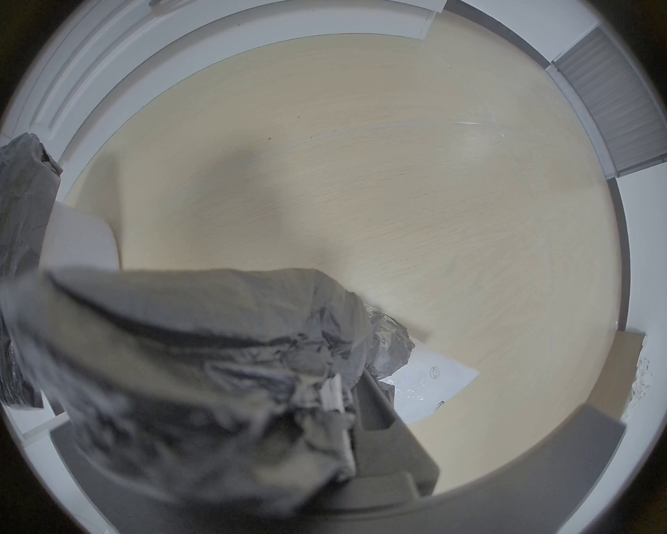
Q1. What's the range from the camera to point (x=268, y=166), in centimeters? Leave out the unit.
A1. 16.1

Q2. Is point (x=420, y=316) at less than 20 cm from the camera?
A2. yes

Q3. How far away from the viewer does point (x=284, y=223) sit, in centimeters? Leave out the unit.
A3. 16.1

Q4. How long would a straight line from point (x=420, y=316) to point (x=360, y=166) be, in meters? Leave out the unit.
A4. 0.162

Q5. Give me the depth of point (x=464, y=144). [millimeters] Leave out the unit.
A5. 178

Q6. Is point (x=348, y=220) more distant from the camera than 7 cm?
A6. yes

